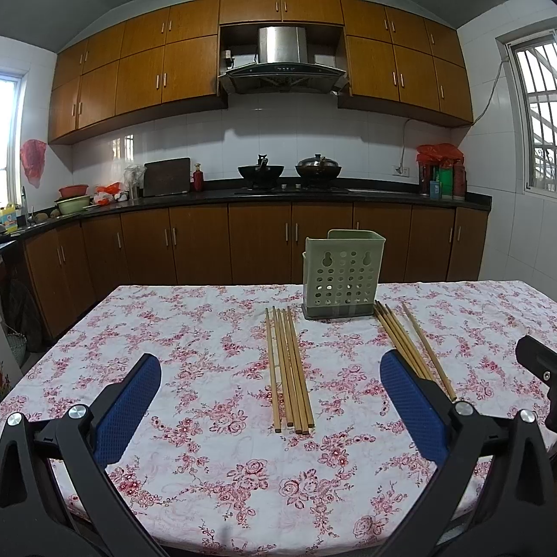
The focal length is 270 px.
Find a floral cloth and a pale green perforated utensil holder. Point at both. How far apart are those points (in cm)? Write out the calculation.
Floral cloth: pixel (195, 342), depth ≈ 38.9 cm
Pale green perforated utensil holder: pixel (342, 274), depth ≈ 42.5 cm
Gap in the image plane ≈ 25.8 cm
Depth gap = 42.5 - 38.9 = 3.6 cm
Total distance = √(gap in the image plane² + depth gap²) = √(25.8² + 3.6²) = 26.0 cm
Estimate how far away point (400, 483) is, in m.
0.162
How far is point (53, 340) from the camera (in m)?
1.254
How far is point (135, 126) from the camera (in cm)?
183.3
